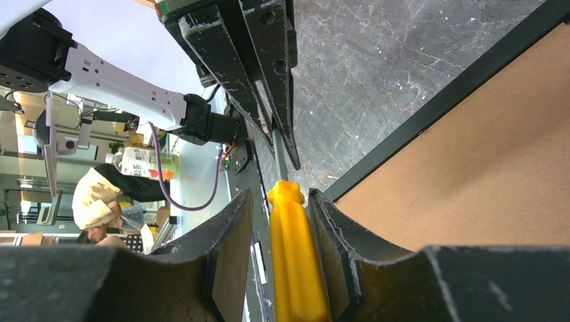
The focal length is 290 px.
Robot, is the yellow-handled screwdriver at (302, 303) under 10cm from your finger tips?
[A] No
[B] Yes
B
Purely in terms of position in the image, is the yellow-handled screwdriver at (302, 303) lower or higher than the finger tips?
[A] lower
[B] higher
A
